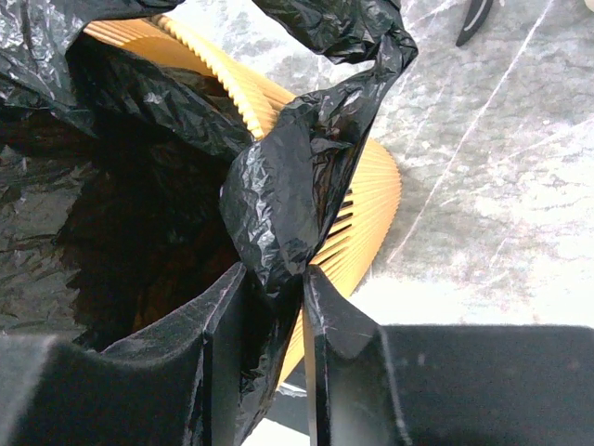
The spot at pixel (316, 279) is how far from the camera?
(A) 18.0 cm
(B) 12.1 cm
B
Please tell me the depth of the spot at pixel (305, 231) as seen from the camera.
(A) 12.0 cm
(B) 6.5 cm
A
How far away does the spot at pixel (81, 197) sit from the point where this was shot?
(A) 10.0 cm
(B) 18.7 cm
B
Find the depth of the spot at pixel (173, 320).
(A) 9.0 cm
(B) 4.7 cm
A
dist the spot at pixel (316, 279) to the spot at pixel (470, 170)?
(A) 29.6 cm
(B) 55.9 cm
A
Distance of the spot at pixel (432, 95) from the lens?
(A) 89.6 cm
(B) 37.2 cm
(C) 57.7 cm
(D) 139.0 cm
B
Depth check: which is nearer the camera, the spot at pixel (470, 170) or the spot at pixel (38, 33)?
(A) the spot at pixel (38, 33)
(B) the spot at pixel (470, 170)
A
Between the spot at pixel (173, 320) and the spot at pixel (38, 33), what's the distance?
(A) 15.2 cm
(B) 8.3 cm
B
